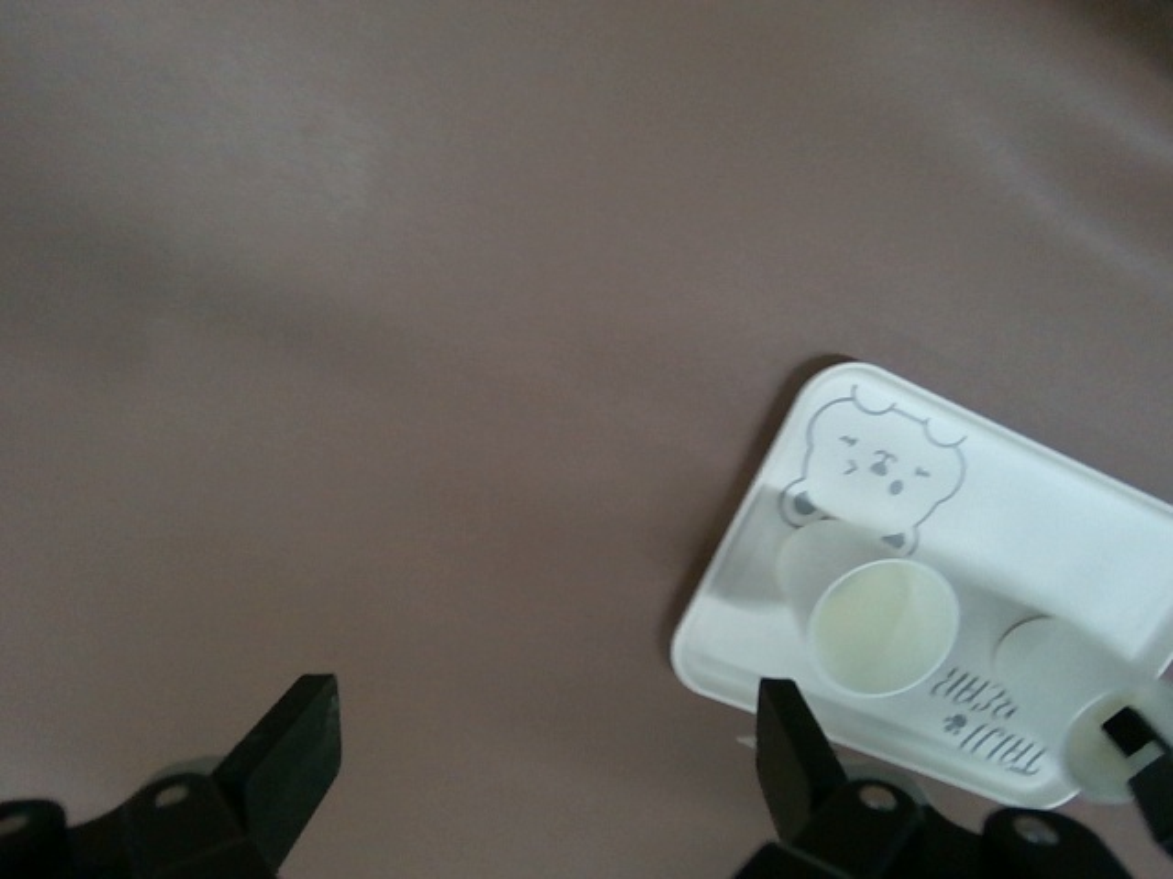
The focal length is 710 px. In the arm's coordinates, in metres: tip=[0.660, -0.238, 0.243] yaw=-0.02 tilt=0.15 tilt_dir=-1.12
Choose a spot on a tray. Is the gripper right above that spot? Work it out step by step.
Tray: at (1032, 531)
Going straight down, the gripper lands at: (543, 460)
Error right in the picture ≈ 0.298 m
Error up in the picture ≈ -0.055 m
Picture right, in the arm's axes = (cos(yaw), sin(yaw)) = (cos(-0.02), sin(-0.02)) = (1.000, -0.020)
Picture up, in the arm's axes = (-sin(yaw), cos(yaw)) = (0.020, 1.000)
Move = error right × picture right + error up × picture up = 0.298 × (1.000, -0.020) + (-0.055) × (0.020, 1.000) = (0.297, -0.061) m
Goal = tip + move = (0.660, -0.238) + (0.297, -0.061) = (0.957, -0.299) m
Length of the move = √(0.297² + (-0.061)²) = 0.303 m
Lined up (within 0.02 m)? 0.303 ≥ 0.02, so no
